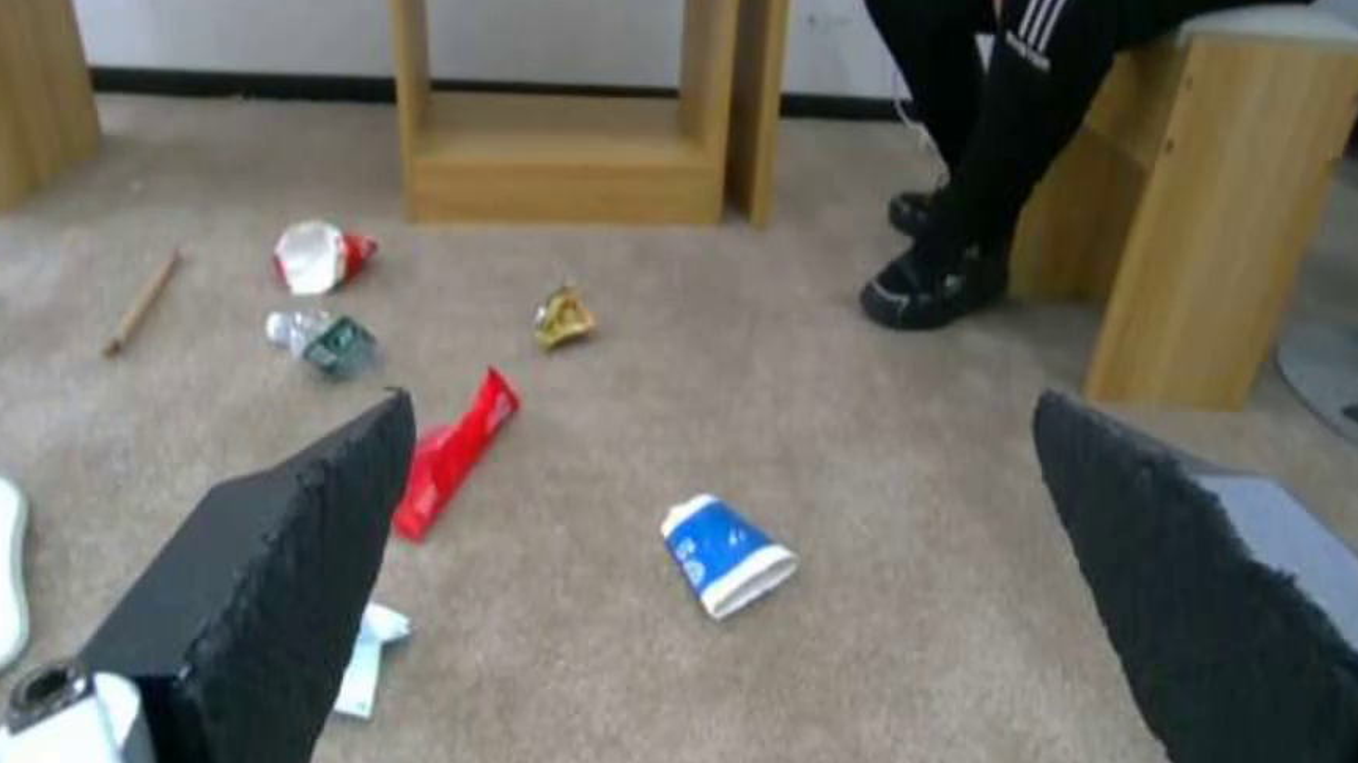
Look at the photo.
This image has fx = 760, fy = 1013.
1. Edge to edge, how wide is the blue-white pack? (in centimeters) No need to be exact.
9 centimeters
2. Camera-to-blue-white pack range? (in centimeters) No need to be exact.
77 centimeters
